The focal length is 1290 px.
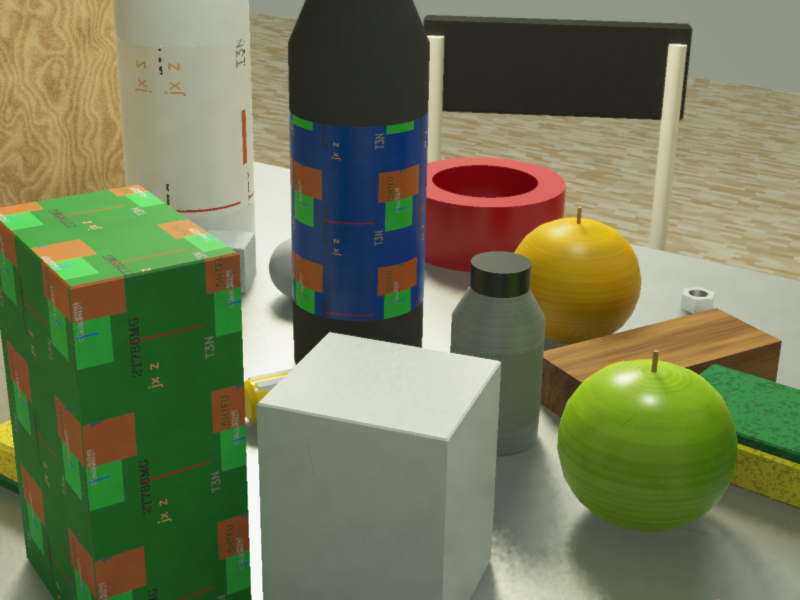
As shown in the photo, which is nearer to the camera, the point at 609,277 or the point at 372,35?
the point at 372,35

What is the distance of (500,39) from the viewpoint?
6.679 feet

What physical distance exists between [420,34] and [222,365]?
10.51 inches

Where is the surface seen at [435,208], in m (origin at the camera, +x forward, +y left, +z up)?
(0.881, -0.024, 0.063)

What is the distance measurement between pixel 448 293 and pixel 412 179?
0.563ft

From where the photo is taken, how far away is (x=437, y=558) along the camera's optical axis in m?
0.49

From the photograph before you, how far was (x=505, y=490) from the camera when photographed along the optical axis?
625 millimetres

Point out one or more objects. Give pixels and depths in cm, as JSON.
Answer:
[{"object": "bottle", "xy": [506, 337], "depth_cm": 62.9}]

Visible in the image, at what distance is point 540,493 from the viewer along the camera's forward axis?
0.62 meters

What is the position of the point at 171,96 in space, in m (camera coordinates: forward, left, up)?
(0.826, 0.147, 0.131)

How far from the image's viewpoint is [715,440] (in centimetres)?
56.1

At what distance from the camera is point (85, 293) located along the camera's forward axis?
0.44 m

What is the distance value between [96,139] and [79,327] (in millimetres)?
652

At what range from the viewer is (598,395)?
57.4cm

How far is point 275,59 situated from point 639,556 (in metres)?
5.15

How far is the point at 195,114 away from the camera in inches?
32.77

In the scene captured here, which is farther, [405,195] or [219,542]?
[405,195]

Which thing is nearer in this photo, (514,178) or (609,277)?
(609,277)
